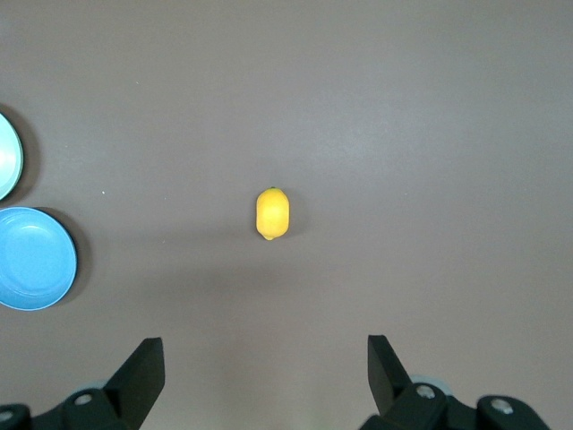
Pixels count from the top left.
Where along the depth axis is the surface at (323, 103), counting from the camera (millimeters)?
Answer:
613 millimeters
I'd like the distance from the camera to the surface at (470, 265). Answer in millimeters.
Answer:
639 millimeters
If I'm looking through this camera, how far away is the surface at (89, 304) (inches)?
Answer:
26.6 inches
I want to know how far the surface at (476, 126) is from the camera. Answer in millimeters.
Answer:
608 millimeters
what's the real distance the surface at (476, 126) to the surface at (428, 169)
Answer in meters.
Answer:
0.111 meters
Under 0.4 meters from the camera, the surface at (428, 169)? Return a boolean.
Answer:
false
